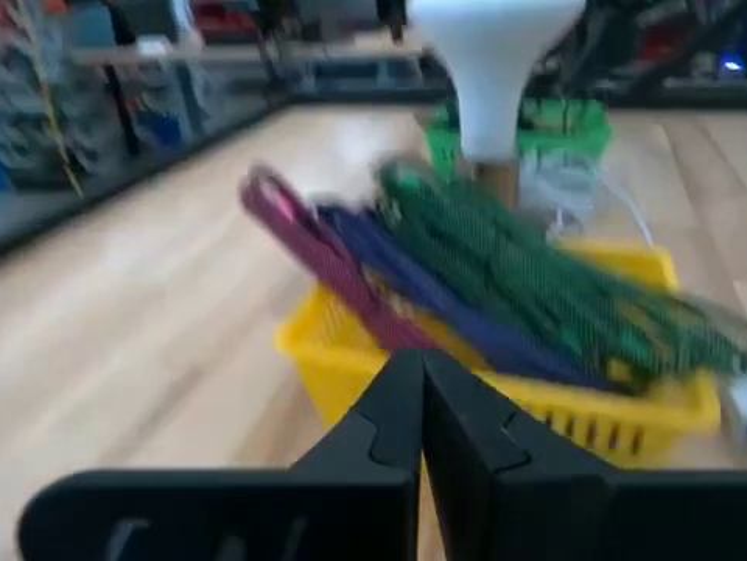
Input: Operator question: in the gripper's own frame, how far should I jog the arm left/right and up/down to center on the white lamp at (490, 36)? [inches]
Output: right 1.7 inches and up 3.4 inches
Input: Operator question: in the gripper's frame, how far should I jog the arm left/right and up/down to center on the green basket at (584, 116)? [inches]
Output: right 7.0 inches and up 1.8 inches
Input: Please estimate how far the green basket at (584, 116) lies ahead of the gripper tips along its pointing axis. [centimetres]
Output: 38.8 centimetres
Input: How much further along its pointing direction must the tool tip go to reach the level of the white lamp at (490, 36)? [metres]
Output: 0.171 metres
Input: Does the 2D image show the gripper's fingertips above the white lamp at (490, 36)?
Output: no
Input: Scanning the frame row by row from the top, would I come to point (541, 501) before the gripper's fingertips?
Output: no
